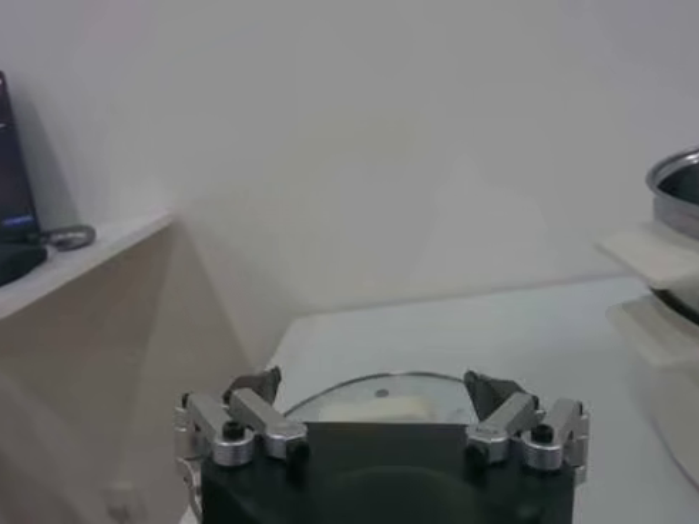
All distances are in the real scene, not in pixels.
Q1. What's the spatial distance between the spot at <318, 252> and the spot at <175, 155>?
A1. 265 mm

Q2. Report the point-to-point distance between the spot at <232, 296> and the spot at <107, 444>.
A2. 460 mm

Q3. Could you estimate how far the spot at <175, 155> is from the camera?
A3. 724 mm

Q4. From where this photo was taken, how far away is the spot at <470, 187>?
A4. 667 mm

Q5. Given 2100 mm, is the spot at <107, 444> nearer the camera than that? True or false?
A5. True

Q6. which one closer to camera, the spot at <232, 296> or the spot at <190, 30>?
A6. The spot at <190, 30>

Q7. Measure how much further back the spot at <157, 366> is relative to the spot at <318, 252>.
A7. 126 mm

